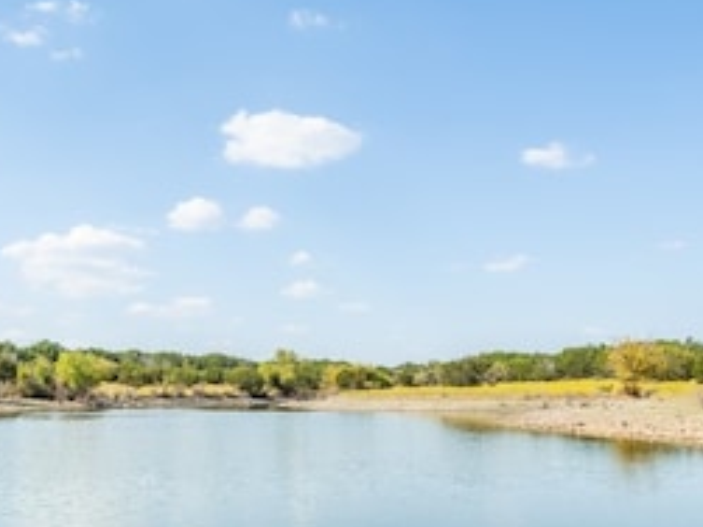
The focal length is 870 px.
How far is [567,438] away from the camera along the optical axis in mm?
61846

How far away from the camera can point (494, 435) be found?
63.9 metres

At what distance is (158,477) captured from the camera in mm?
33352

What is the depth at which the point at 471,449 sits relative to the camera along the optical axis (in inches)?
2008

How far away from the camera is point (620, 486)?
34.3m
